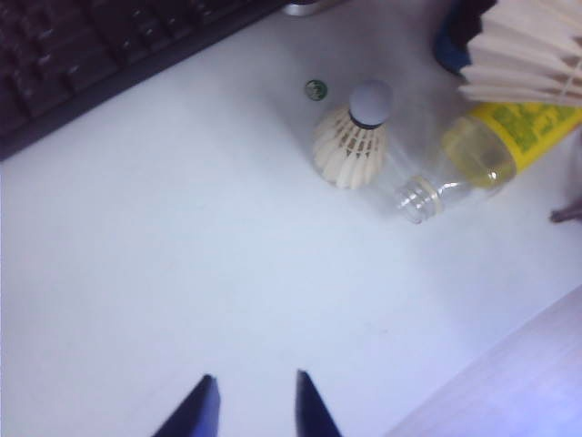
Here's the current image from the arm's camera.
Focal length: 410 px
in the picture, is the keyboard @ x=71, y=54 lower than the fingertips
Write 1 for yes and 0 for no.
0
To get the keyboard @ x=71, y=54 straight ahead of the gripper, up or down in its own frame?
up
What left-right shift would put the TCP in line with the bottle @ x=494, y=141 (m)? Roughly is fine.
right: 0.14 m
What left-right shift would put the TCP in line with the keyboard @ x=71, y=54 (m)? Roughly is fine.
left: 0.16 m
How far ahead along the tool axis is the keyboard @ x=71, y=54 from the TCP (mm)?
about 256 mm
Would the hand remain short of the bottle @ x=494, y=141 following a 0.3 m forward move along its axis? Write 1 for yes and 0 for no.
0
